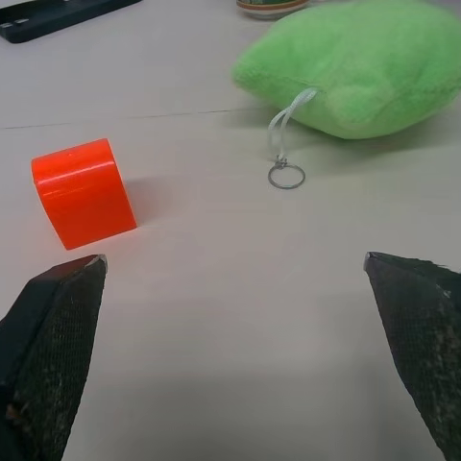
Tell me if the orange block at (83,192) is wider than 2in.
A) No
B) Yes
A)

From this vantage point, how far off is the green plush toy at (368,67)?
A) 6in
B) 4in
A)

